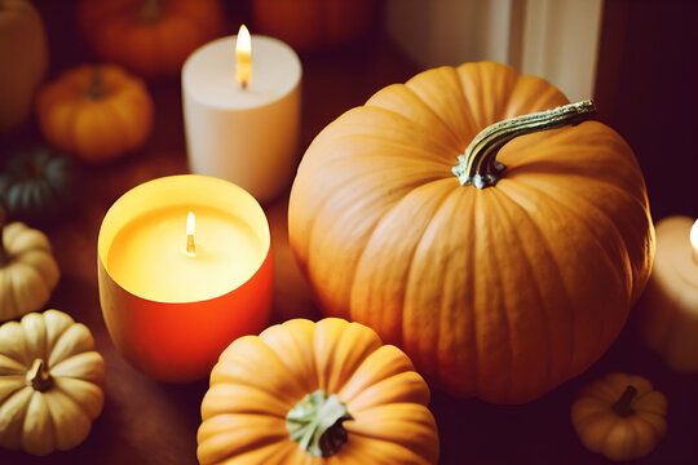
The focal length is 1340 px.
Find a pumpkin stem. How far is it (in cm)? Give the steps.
Position in the image: (503, 133)
Edges: (454, 173), (591, 101)
Size in the image = sqrt((591 - 454)^2 + (173 - 101)^2) = 155 px
Real size ≈ 7.6 cm
Distance = focal length * real size / size in the image = 1340 * 7.6 / 155 = 65.7 cm
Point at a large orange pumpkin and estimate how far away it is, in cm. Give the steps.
Position in the image: (469, 240)
Edges: (304, 158), (635, 300)
Size in the image = sqrt((635 - 304)^2 + (300 - 158)^2) = 360 px
Real size ≈ 18.0 cm
Distance = focal length * real size / size in the image = 1340 * 18.0 / 360 = 67.0 cm
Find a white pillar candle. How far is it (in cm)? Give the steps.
Position in the image: (243, 115)
Edges: (232, 36), (257, 199)
Size in the image = sqrt((257 - 232)^2 + (199 - 36)^2) = 165 px
Real size ≈ 9.5 cm
Distance = focal length * real size / size in the image = 1340 * 9.5 / 165 = 77.2 cm
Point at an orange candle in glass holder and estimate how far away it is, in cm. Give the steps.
Position in the image: (182, 273)
Edges: (162, 379), (203, 177)
Size in the image = sqrt((203 - 162)^2 + (379 - 177)^2) = 206 px
Real size ≈ 10.7 cm
Distance = focal length * real size / size in the image = 1340 * 10.7 / 206 = 69.6 cm
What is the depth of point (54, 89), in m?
0.823
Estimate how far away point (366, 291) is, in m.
0.676
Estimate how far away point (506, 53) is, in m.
0.824
